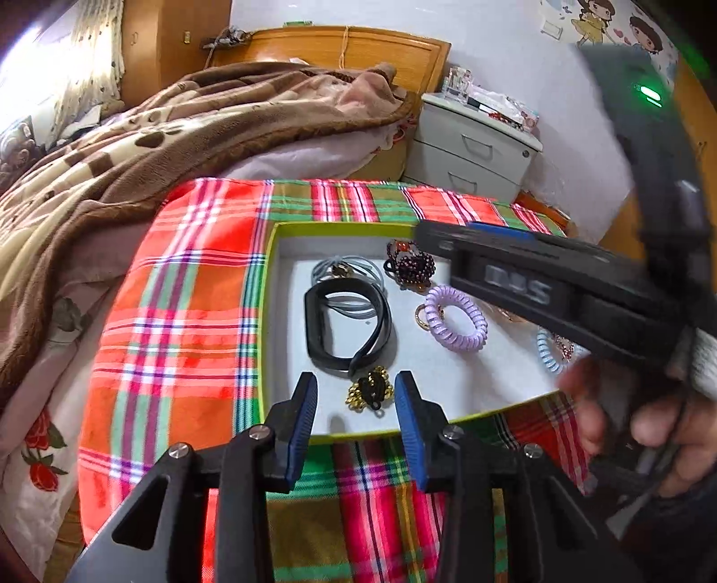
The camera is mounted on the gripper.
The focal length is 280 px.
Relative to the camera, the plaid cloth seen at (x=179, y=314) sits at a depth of 16.8 cm.
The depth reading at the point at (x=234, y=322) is 17.4 cm.
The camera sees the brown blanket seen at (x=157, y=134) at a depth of 44.2 cm.
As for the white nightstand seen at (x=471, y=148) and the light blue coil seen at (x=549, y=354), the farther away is the white nightstand.
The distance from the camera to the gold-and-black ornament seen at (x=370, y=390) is 14.9 cm.
